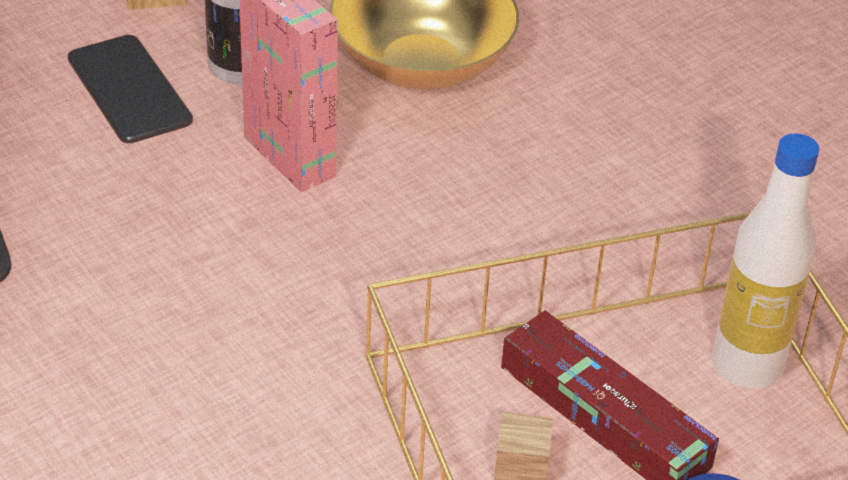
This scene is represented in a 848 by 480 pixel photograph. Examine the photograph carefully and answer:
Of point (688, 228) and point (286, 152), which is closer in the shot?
point (688, 228)

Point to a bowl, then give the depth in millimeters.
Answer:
(425, 38), 1802 millimeters

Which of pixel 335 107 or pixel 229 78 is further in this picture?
pixel 229 78

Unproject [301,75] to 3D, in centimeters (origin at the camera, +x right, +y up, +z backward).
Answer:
(-10.4, 13.9, -154.2)

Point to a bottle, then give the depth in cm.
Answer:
(769, 272), 139.4 cm

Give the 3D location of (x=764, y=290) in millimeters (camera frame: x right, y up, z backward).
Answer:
(263, -39, -1407)

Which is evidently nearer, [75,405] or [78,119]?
[75,405]

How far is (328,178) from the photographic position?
164.4cm

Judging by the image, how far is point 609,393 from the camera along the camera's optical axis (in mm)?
1420

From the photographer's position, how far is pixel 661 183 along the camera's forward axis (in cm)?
166.2

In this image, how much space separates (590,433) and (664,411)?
2.47 inches

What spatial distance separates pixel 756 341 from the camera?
1.444m

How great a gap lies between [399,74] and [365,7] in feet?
0.447

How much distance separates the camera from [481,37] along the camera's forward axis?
178.8cm

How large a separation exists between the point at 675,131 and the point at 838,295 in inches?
9.65

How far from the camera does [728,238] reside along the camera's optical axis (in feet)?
5.288

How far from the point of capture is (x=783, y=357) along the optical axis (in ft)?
4.821

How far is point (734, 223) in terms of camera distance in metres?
1.627

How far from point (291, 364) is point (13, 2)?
570 millimetres
